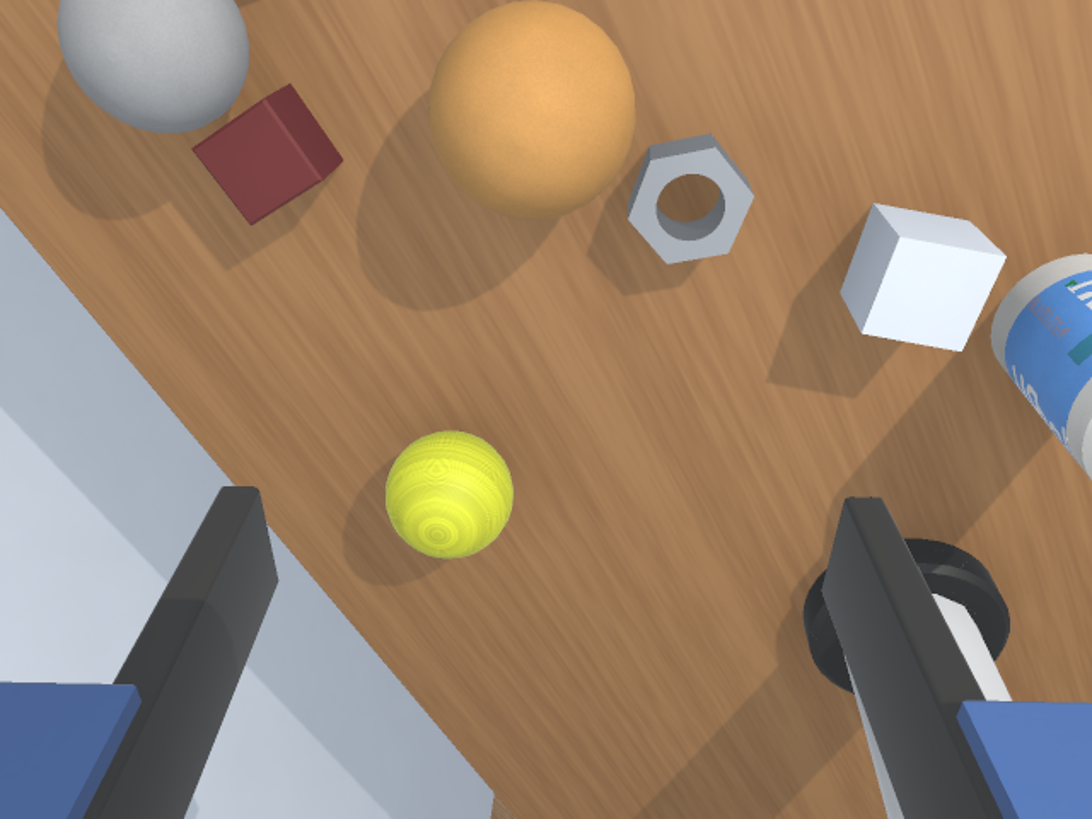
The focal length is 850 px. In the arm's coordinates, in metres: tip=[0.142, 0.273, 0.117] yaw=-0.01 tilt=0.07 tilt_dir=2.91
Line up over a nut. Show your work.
Nut: at (703, 229)
Where the gripper would land: (595, 169)
Offset right in the image ≈ 0.039 m
Offset up in the image ≈ -0.033 m
Image right, in the arm's axes = (cos(yaw), sin(yaw)) = (cos(-0.01), sin(-0.01)) = (1.000, -0.010)
Image up, in the arm's axes = (-sin(yaw), cos(yaw)) = (0.010, 1.000)
Move = offset right × image right + offset up × image up = 0.039 × (1.000, -0.010) + (-0.033) × (0.010, 1.000) = (0.039, -0.033) m
Goal = tip + move = (0.142, 0.273) + (0.039, -0.033) = (0.181, 0.240) m
Length of the move = √(0.039² + (-0.033)²) = 0.051 m
Already lined up (within 0.02 m)? 0.051 ≥ 0.02, so no
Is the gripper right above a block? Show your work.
Block: at (268, 154)
Where the gripper would land: (595, 169)
Offset right in the image ≈ -0.114 m
Offset up in the image ≈ -0.006 m
Image right, in the arm's axes = (cos(yaw), sin(yaw)) = (cos(-0.01), sin(-0.01)) = (1.000, -0.010)
Image up, in the arm's axes = (-sin(yaw), cos(yaw)) = (0.010, 1.000)
Move = offset right × image right + offset up × image up = -0.114 × (1.000, -0.010) + (-0.006) × (0.010, 1.000) = (-0.114, -0.005) m
Goal = tip + move = (0.142, 0.273) + (-0.114, -0.005) = (0.028, 0.268) m
Length of the move = √((-0.114)² + (-0.005)²) = 0.114 m
Lined up (within 0.02 m)? 0.114 ≥ 0.02, so no
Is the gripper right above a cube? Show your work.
Cube: at (920, 277)
Where the gripper would land: (595, 169)
Offset right in the image ≈ 0.111 m
Offset up in the image ≈ -0.038 m
Image right, in the arm's axes = (cos(yaw), sin(yaw)) = (cos(-0.01), sin(-0.01)) = (1.000, -0.010)
Image up, in the arm's axes = (-sin(yaw), cos(yaw)) = (0.010, 1.000)
Move = offset right × image right + offset up × image up = 0.111 × (1.000, -0.010) + (-0.038) × (0.010, 1.000) = (0.111, -0.039) m
Goal = tip + move = (0.142, 0.273) + (0.111, -0.039) = (0.253, 0.234) m
Length of the move = √(0.111² + (-0.039)²) = 0.118 m
Lined up (within 0.02 m)? 0.118 ≥ 0.02, so no
